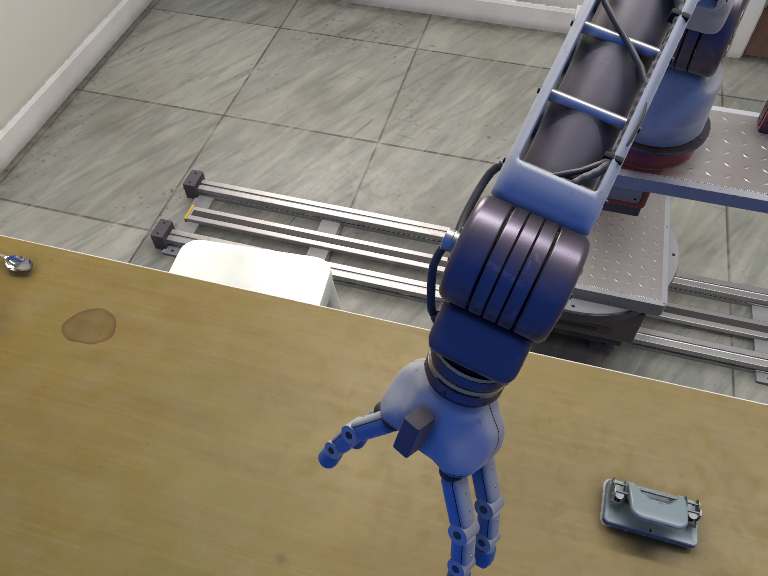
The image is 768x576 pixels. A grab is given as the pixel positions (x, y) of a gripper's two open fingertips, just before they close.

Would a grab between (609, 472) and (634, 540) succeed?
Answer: Yes

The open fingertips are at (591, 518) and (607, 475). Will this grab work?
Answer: No

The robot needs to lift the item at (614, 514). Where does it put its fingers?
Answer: [[639, 542], [655, 498]]

